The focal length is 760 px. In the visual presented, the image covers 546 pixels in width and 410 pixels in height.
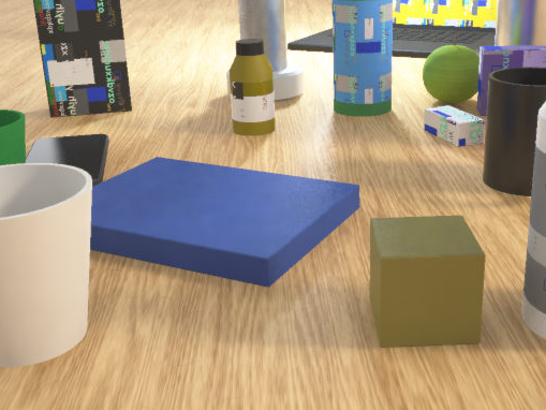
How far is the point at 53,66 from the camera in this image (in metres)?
0.895

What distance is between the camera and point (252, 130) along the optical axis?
808 mm

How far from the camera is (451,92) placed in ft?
2.898

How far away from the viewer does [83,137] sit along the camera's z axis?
798 millimetres

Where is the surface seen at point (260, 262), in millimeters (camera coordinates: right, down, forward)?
(-8, 36, 479)

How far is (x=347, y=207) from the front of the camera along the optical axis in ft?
1.897

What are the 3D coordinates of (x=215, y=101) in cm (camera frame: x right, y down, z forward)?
(-7.3, -13.1, 96.5)

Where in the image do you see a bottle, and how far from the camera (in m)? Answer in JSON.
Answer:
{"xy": [362, 28], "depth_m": 0.832}

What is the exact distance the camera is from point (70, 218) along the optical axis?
0.393 m

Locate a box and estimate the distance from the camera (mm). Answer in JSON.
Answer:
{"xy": [454, 126], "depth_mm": 745}

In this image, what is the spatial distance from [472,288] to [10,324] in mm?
240

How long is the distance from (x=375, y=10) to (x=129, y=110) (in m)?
0.321

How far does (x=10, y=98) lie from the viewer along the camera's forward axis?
102.4cm

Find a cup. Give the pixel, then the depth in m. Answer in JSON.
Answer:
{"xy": [12, 260], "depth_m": 0.381}

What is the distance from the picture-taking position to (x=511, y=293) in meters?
0.460

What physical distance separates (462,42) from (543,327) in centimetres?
91.2
